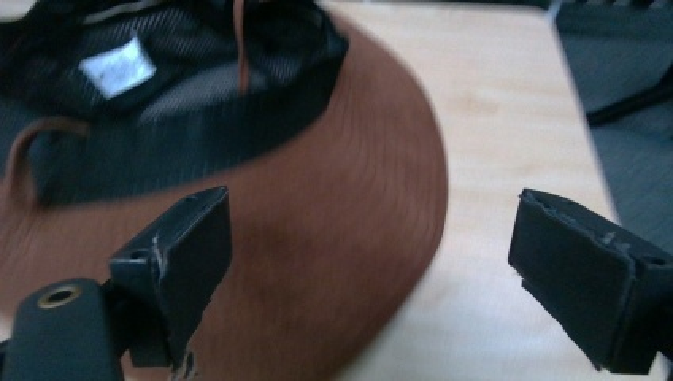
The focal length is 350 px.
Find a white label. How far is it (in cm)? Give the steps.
Location: (119, 67)
Edge pixels: (91, 82), (145, 54)
Span in the image = sqrt((145 - 91)**2 + (82 - 54)**2) = 61 px
Real span ~ 4.2 cm
Distance = focal length * real span / span in the image = 350 * 4.2 / 61 = 24.1 cm
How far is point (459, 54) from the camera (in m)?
0.32
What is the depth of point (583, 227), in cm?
7.2
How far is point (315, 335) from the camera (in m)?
0.16
